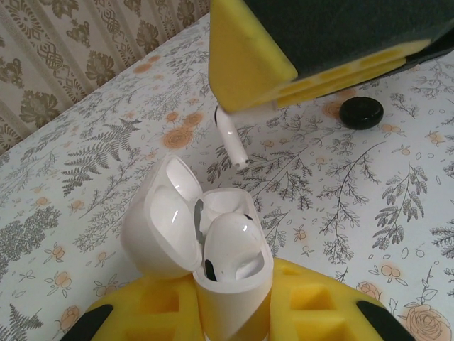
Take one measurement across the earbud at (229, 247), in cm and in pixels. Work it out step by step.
Actual size ~ 1.4 cm
Opposite edges: (204, 247), (260, 247)
Size in the image = 260 - 204 = 56 px
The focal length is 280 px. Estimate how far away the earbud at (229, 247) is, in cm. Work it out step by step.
Distance from the camera = focal length * actual size / size in the image = 280 * 1.4 / 56 = 7.0 cm
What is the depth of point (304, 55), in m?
0.065
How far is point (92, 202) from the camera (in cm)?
33.7
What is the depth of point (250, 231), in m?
0.069
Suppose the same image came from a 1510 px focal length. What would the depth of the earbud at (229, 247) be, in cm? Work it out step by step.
Distance from the camera = focal length * actual size / size in the image = 1510 * 1.4 / 56 = 37.8 cm
